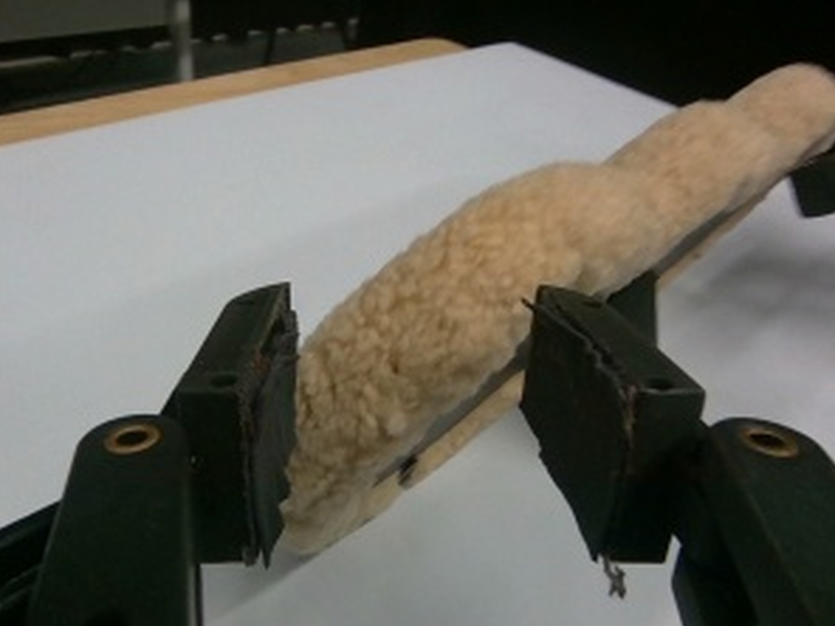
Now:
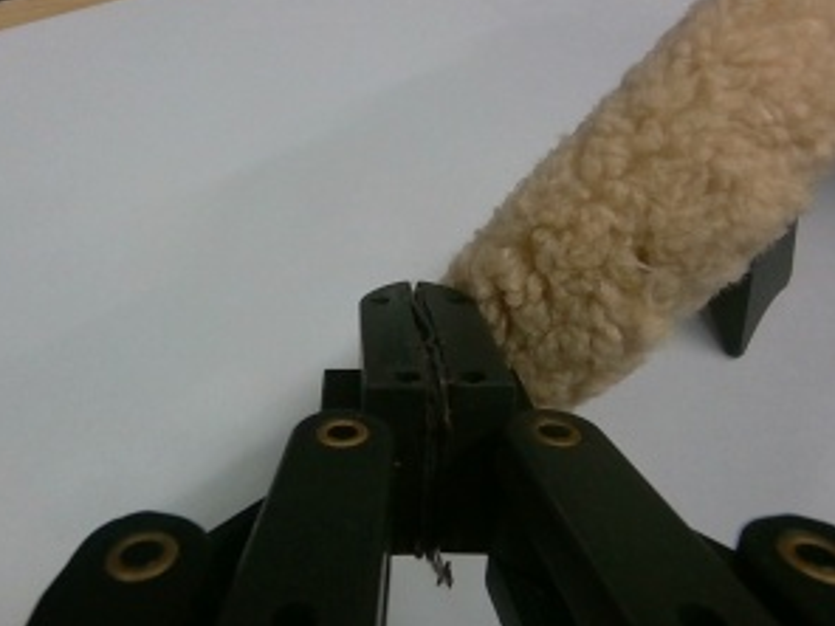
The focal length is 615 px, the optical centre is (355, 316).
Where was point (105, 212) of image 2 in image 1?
[72, 326]
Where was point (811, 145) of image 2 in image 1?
moved
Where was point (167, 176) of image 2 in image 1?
[131, 293]
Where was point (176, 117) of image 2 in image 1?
[141, 239]
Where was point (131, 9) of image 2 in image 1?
[102, 138]
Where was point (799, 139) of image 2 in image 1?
moved
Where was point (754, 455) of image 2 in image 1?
hidden
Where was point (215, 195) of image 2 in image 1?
[175, 313]
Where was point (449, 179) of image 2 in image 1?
hidden
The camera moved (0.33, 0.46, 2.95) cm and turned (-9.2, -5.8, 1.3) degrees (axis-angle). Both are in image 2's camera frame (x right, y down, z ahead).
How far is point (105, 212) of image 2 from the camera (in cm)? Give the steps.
Match in image 1: (72, 326)
Lens distortion: small
With the camera's turn undone = (72, 326) rotated by (9.2, 5.8, -1.3) degrees = (141, 234)
Shift in x = 141 - 105 = 36 px
Pixels from centre = 141 - 355 = -214 px
Depth = (focal length * move right - pixels from centre * move ahead) / shift = (615 * 0.33 - (-214) * 2.95) / 36 = (202.95 - (-631.3)) / 36 = 834.25 / 36 = 23.2 cm
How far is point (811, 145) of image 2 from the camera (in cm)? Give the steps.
Match in image 1: it moved, so can't triangulate
Depth ~ 11.9 cm
